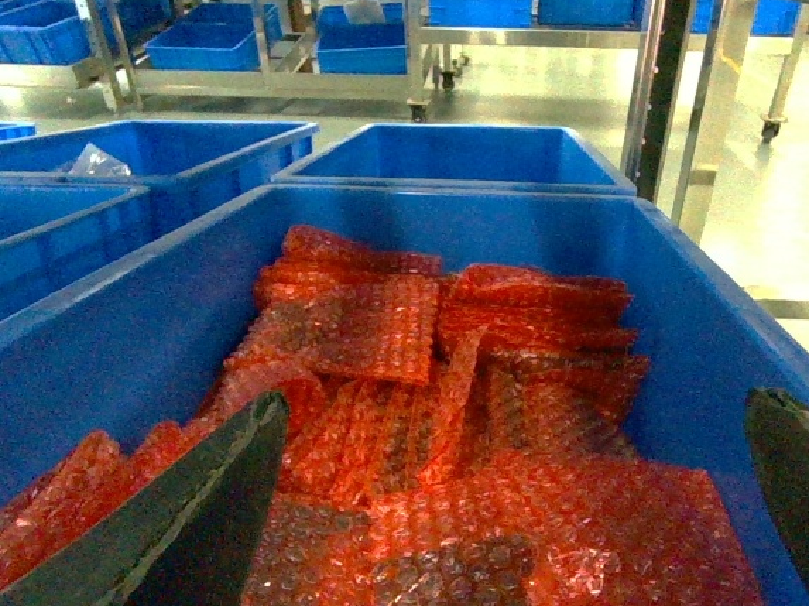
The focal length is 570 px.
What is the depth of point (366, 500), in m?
0.264
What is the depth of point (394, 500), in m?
0.257
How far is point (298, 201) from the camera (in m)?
0.508
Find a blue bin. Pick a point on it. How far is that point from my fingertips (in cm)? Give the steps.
Where the fingertips would meet: pixel (512, 414), depth: about 10.1 cm
Blue bin: pixel (387, 154), depth: about 94.3 cm
Forward = object depth - fingertip depth = 94.3 - 10.1 = 84.2 cm
Right of the fingertips: about -13.4 cm
Down from the fingertips: about -24.3 cm
Distance = sqrt(forward^2 + right^2 + down^2) = sqrt(84.2^2 + (-13.4)^2 + (-24.3)^2) = 88.7 cm
